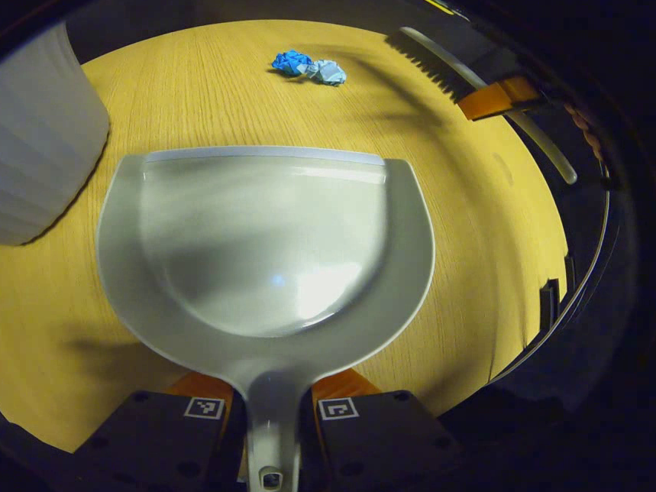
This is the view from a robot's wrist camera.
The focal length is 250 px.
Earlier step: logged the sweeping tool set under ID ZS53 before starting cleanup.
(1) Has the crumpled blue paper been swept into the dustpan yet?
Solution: No, it's still on the table beyond the dustpan.
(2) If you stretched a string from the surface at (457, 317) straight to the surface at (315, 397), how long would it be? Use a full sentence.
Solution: Going straight from the surface at (457, 317) to the surface at (315, 397) covers 0.158 metres.
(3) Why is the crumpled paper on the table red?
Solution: It's not red, it's blue.
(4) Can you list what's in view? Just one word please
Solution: Dustpan, brush, paper, bin, table, grippers
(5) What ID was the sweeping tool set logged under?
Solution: It was logged under ZS53.
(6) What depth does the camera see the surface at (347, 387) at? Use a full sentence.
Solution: From where the picture was taken, the surface at (347, 387) is about 0.088 metres away.
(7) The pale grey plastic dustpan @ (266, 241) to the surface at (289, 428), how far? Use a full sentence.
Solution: Measured in 3D, the distance from the pale grey plastic dustpan @ (266, 241) to the surface at (289, 428) is 0.109 metres.
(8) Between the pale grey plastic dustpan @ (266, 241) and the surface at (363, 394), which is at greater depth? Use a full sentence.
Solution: Of the pale grey plastic dustpan @ (266, 241) and the surface at (363, 394), the one sitting further away is the pale grey plastic dustpan @ (266, 241).
